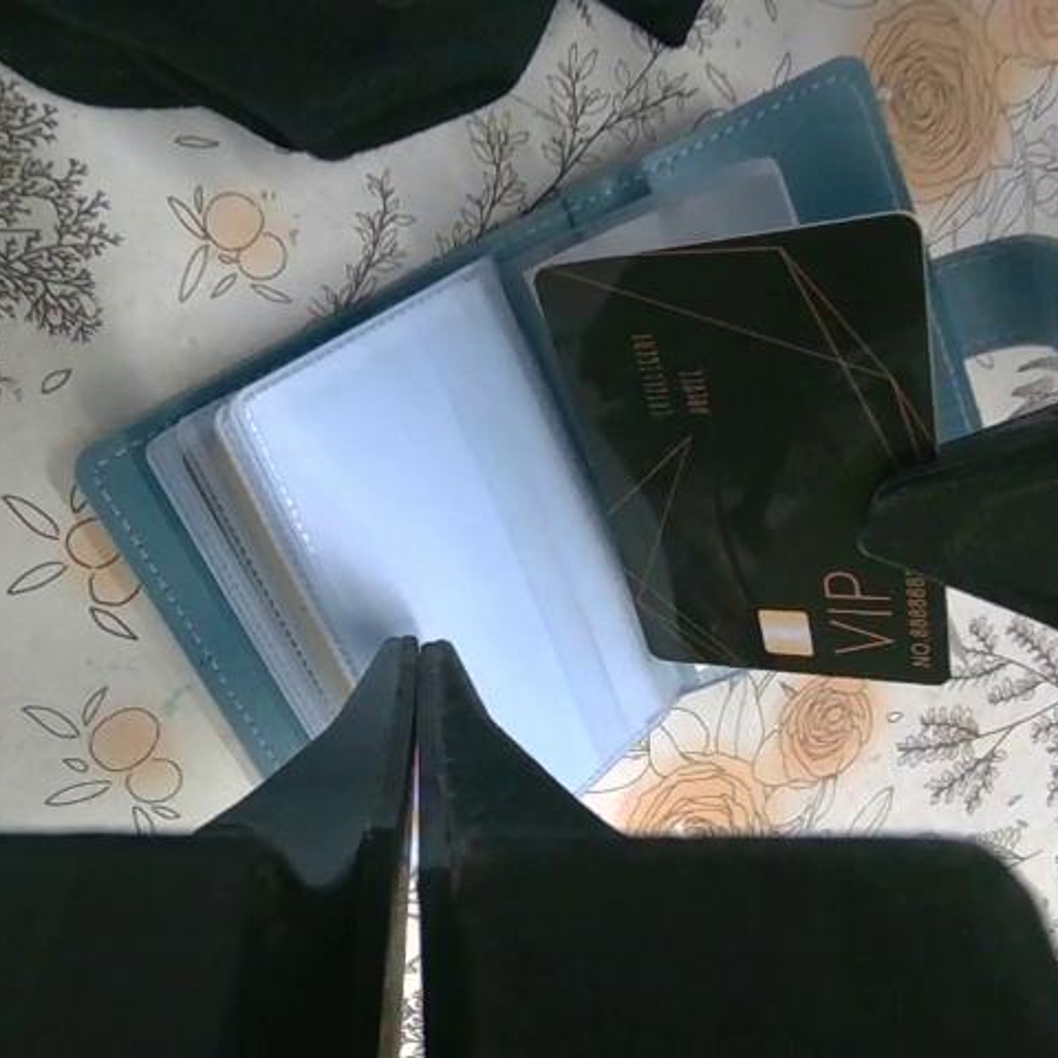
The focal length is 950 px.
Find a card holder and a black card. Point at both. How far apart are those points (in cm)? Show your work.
Card holder: pixel (810, 126), depth ≈ 16.7 cm
Black card: pixel (743, 342), depth ≈ 14.1 cm
Difference in the image plane ≈ 4.9 cm
Depth difference = 16.7 − 14.1 = 2.6 cm
Straight-line distance = √(difference in the image plane² + depth difference²) = √(4.9² + 2.6²) = 5.5 cm
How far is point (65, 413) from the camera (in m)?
0.161
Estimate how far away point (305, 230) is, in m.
0.168
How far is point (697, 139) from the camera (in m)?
0.167
